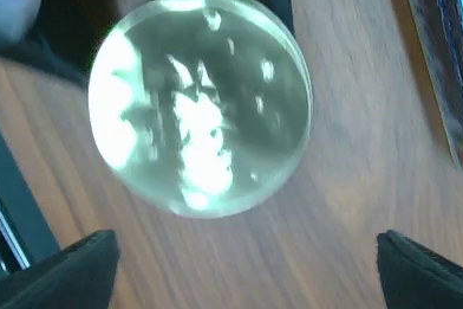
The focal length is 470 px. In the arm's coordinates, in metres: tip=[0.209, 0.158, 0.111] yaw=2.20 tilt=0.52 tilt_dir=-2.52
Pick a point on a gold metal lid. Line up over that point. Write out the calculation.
Gold metal lid: pixel (201, 96)
Going straight down, the gripper lands at: (245, 195)
Offset right in the image: about -0.016 m
Offset up in the image: about 0.039 m
Image right, in the arm's axes = (cos(yaw), sin(yaw)) = (cos(2.20), sin(2.20)) = (-0.589, 0.808)
Image up, in the arm's axes = (-sin(yaw), cos(yaw)) = (-0.808, -0.589)
Move = offset right * image right + offset up * image up = -0.016 * (-0.589, 0.808) + 0.039 * (-0.808, -0.589) = (-0.022, -0.036) m
Goal = tip + move = (0.209, 0.158) + (-0.022, -0.036) = (0.187, 0.122) m
Distance to move = sqrt((-0.022)^2 + (-0.036)^2) = 0.042 m
Already lined up (within 0.02 m)? 0.042 >= 0.02, so no
